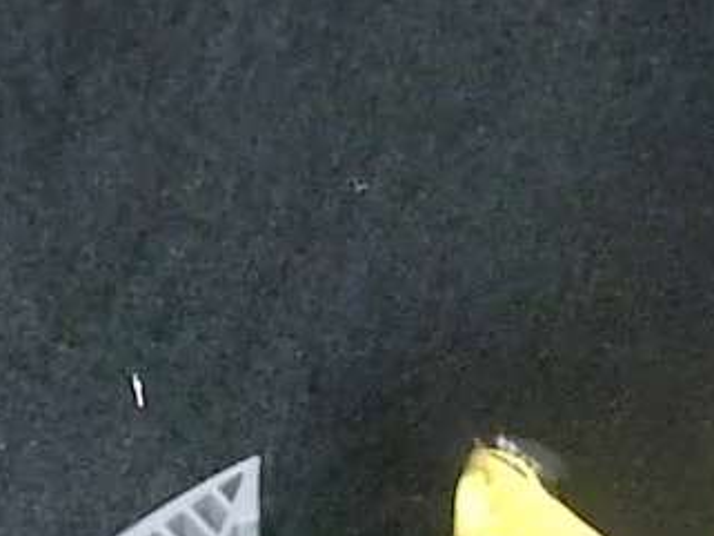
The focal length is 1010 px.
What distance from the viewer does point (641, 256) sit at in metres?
0.148

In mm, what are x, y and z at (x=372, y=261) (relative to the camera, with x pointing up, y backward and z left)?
(1, -144, -2)

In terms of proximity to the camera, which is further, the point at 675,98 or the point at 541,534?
the point at 675,98

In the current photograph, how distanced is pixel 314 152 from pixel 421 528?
0.183 ft

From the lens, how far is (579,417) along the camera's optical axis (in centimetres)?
14.6

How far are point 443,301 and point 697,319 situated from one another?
37 millimetres

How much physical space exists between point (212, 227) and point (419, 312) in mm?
32

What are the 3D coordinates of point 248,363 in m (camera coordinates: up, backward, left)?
(-0.014, -0.142, 0.015)

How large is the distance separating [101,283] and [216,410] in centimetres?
2.4

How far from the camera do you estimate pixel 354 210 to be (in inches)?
5.66

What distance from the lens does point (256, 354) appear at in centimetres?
14.2

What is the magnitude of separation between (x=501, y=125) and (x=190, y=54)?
45 mm

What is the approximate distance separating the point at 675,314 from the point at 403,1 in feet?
0.194

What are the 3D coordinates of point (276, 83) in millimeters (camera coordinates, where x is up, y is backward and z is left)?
(26, -143, 11)

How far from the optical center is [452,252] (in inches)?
5.70

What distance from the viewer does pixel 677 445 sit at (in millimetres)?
147

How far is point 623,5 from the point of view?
149 millimetres

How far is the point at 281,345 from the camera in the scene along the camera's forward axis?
0.142 meters

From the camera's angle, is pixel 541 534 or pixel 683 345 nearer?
pixel 541 534

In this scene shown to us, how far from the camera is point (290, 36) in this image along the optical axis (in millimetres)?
144
